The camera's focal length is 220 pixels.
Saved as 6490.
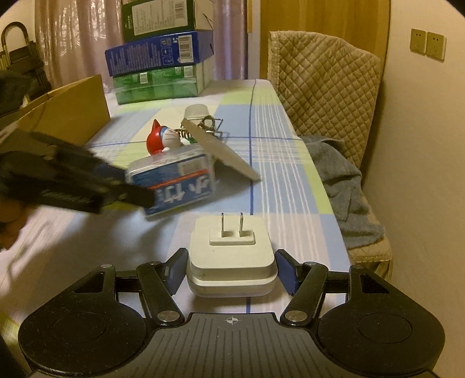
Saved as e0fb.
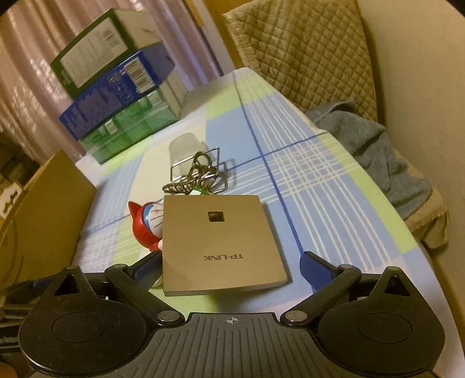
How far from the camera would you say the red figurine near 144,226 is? 6.9 inches.
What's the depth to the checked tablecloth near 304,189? 8.1 inches.
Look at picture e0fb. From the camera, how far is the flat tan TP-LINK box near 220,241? 5.7 inches.
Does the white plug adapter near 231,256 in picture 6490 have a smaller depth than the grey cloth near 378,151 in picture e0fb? Yep.
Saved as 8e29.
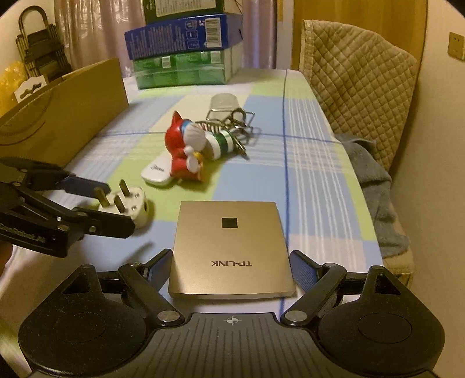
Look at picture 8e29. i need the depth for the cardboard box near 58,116 9.8 inches.
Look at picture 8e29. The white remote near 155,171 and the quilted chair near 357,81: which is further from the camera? The quilted chair.
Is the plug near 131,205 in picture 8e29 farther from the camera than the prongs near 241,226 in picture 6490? Yep.
